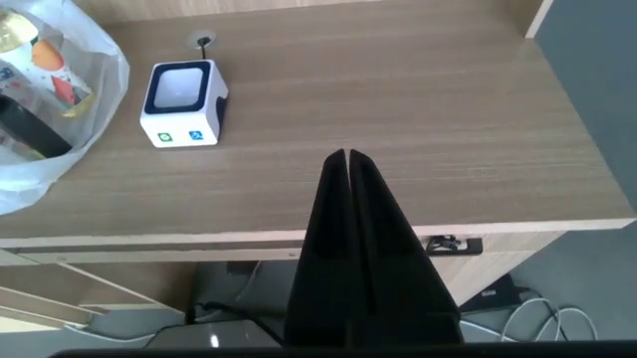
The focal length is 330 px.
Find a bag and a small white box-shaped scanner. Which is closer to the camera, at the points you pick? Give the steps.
Bag: at (90, 50), depth ≈ 52.7 cm
Small white box-shaped scanner: at (186, 94), depth ≈ 44.5 cm
Depths: 44.5 < 52.7
Closer to the camera: small white box-shaped scanner
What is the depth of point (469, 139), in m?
0.440
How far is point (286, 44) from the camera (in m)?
0.568
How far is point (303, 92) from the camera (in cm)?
50.3
